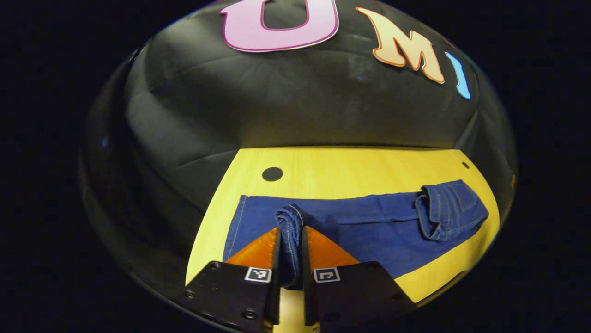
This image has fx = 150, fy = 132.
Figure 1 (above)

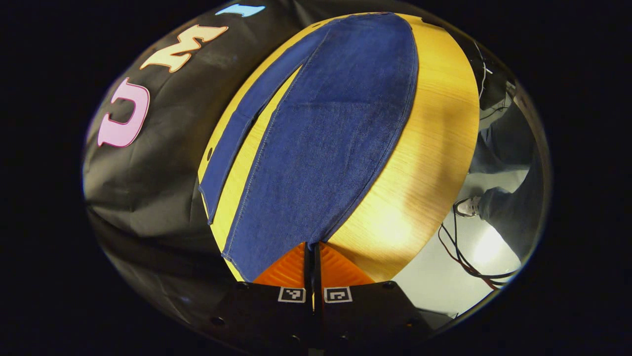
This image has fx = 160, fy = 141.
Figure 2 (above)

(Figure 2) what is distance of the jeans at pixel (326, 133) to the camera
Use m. I'd say 0.16 m.
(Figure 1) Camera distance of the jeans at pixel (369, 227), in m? Somewhere near 0.24 m.
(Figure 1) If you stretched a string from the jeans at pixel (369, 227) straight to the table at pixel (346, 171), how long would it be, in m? ~0.19 m
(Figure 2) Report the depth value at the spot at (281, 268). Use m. Estimated at 0.09 m.
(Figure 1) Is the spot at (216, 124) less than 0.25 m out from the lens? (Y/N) N
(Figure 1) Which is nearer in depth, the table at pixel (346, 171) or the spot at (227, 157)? The table at pixel (346, 171) is the nearer one.
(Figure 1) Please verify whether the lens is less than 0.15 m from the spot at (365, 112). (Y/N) N
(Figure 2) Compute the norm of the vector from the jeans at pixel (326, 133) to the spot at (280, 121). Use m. It comes to 0.10 m.
